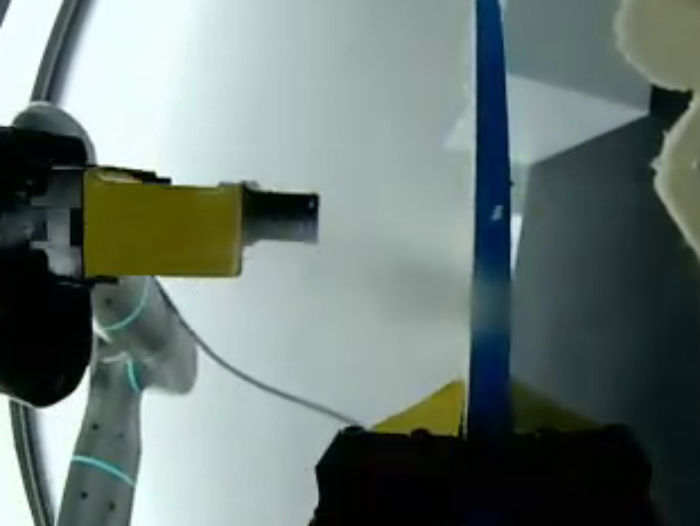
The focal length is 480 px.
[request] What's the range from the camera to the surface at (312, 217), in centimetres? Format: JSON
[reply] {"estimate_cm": 19.9}
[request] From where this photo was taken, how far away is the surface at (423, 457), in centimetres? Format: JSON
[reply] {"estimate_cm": 8.2}
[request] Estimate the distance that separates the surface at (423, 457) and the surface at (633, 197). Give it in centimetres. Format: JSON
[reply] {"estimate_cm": 35.0}
